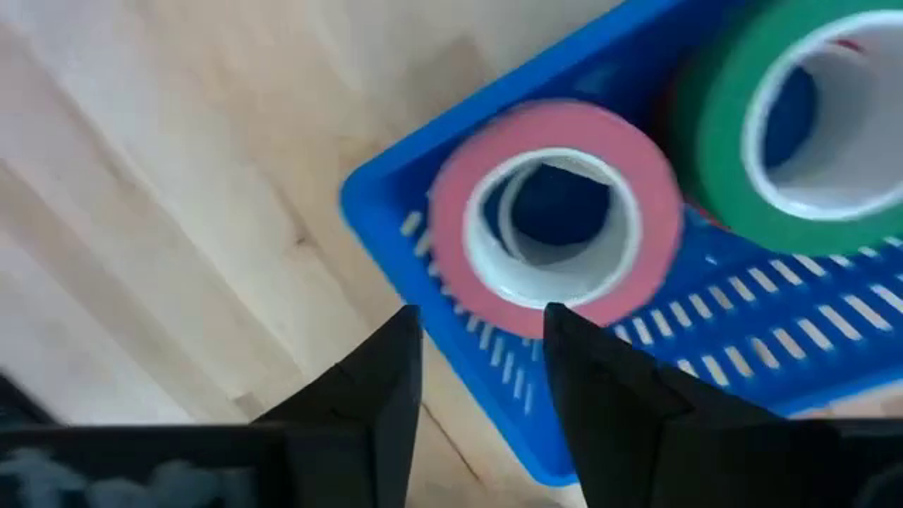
When listing objects in order starting from the image's left edge, does the green roll at x=813, y=206 come before or after the gripper?
a: before
b: after
b
If a crop mistakenly cut the green roll at x=813, y=206 out of the photo, which half was removed, left or right?
a: right
b: left
a
Should a planner that only sees the right half of the picture be able to grasp the pink tape roll at x=600, y=275?
a: no
b: yes
b
Which side of the frame, left or right, is free of the green tape?
a: right
b: left
b
